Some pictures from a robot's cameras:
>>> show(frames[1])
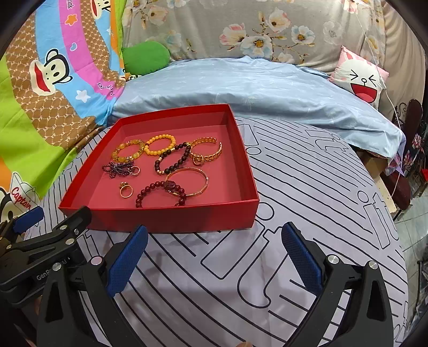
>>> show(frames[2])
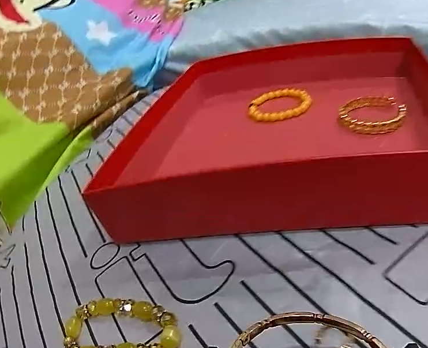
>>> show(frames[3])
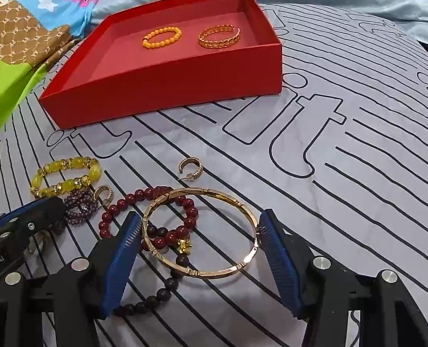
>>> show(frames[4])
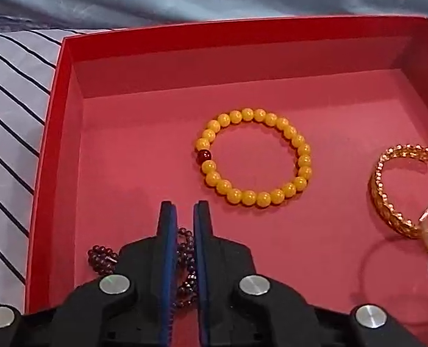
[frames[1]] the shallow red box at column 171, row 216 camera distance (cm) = 14
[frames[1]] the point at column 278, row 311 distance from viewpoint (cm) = 11
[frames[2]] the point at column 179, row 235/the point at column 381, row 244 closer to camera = point at column 381, row 244
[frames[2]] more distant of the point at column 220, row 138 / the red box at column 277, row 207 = point at column 220, row 138
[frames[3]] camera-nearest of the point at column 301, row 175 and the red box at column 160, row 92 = point at column 301, row 175
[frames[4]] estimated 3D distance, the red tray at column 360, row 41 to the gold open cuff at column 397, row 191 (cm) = 10
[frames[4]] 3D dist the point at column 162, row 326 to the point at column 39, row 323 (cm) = 3
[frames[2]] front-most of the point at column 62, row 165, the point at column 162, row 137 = point at column 162, row 137
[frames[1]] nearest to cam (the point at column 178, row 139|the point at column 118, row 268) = point at column 118, row 268
